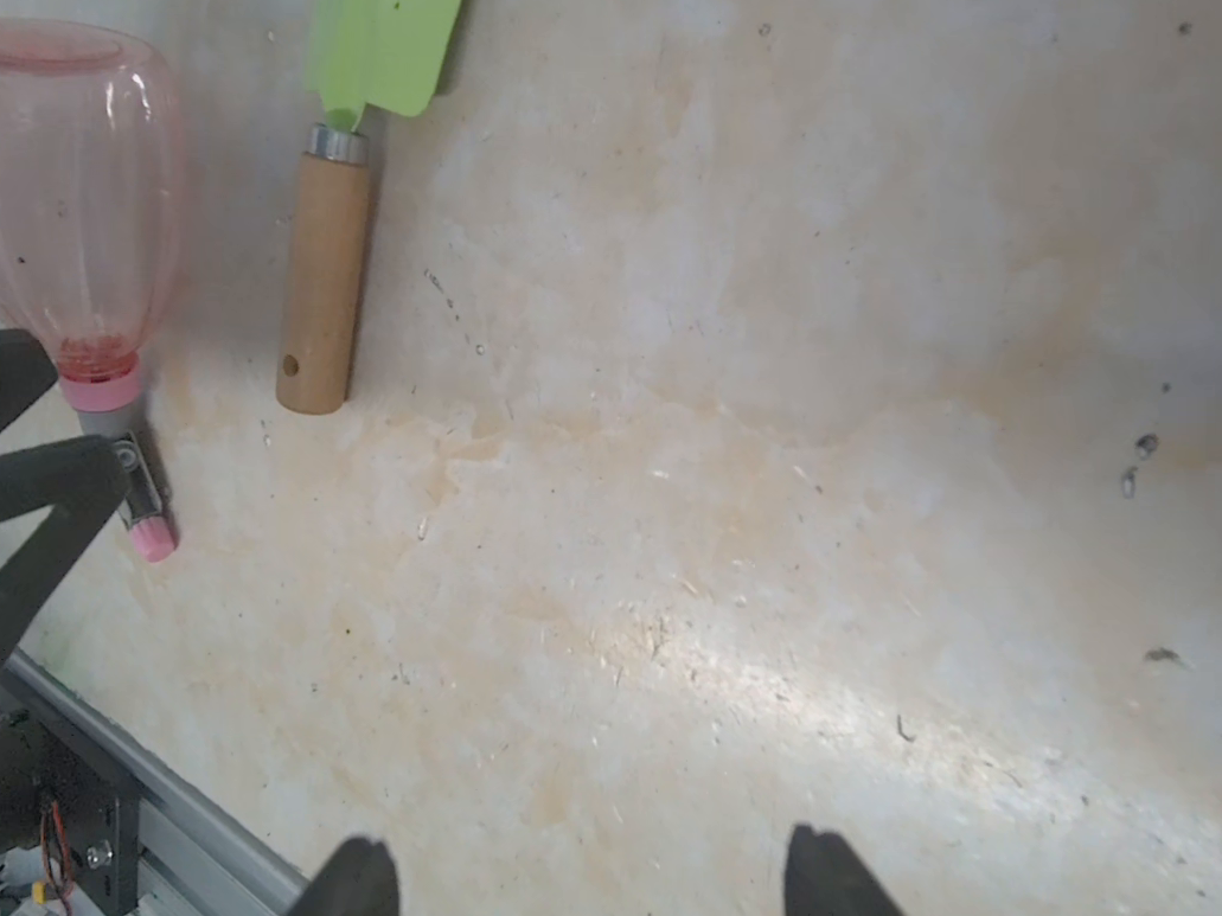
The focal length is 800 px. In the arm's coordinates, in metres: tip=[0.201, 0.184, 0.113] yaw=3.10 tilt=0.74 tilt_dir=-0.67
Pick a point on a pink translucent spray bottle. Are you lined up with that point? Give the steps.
Pink translucent spray bottle: pixel (43, 109)
Going straight down, the gripper lands at: (868, 622)
Gap right in the image ≈ -0.245 m
Gap up in the image ≈ 0.126 m
Image right, in the arm's axes = (cos(yaw), sin(yaw)) = (cos(3.10), sin(3.10)) = (-0.999, 0.042)
Image up, in the arm's axes = (-sin(yaw), cos(yaw)) = (-0.042, -0.999)
Move = gap right * image right + gap up * image up = -0.245 * (-0.999, 0.042) + 0.126 * (-0.042, -0.999) = (0.239, -0.136) m
New position = tip + move = (0.201, 0.184) + (0.239, -0.136) = (0.440, 0.048) m
Length of the move = sqrt(0.239^2 + (-0.136)^2) = 0.275 m
Lined up (within 0.02 m)? 0.275 >= 0.02, so no
